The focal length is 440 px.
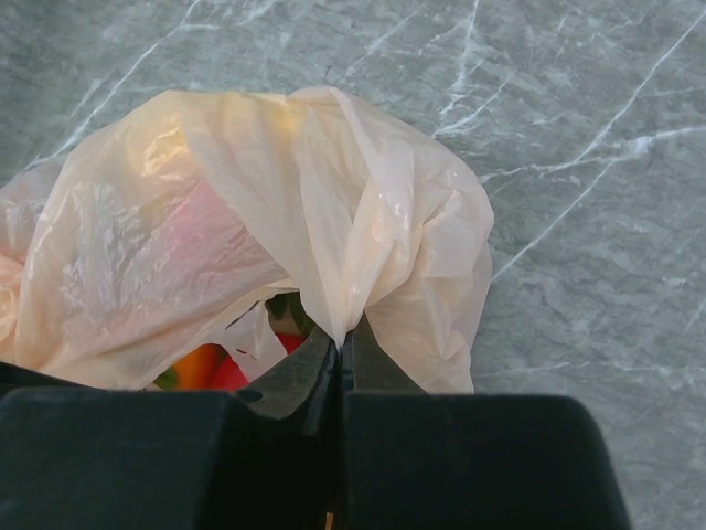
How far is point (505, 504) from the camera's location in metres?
0.029

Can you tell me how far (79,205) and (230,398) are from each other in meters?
0.219

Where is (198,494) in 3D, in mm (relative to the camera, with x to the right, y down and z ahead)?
(-11, 16, 30)

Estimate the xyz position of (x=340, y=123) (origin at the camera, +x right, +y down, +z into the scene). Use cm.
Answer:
(-0.9, -6.1, 18.7)

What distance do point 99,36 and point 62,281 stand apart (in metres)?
0.202

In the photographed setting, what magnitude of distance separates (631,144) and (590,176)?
0.038 metres

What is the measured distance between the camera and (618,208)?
0.315 metres

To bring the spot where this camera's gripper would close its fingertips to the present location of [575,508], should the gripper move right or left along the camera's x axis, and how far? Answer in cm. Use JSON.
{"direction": "right", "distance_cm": 1.9}

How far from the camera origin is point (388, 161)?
175 millimetres

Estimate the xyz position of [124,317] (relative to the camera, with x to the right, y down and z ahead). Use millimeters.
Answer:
(-122, 28, 221)

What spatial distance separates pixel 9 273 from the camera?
222mm

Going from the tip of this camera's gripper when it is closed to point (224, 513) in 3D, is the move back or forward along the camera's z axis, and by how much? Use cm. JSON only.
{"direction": "back", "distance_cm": 11.5}

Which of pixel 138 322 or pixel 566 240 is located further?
pixel 566 240

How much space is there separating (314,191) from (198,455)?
0.489 feet

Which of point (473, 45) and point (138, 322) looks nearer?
point (138, 322)

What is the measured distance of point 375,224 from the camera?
6.40 inches

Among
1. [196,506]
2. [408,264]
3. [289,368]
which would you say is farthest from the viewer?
[408,264]

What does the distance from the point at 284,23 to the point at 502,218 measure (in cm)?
21.3

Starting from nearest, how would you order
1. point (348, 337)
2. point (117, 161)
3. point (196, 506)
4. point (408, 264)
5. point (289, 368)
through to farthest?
point (196, 506)
point (289, 368)
point (348, 337)
point (408, 264)
point (117, 161)

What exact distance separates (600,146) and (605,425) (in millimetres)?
205

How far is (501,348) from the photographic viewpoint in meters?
0.315

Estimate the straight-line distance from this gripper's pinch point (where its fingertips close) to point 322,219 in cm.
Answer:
4.0

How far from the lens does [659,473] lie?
316 millimetres

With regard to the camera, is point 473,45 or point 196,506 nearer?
point 196,506

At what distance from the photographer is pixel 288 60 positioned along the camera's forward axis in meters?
0.314

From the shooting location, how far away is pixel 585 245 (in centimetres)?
31.5

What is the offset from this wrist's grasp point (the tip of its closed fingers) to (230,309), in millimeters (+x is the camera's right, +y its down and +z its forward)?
(-59, 4, 63)
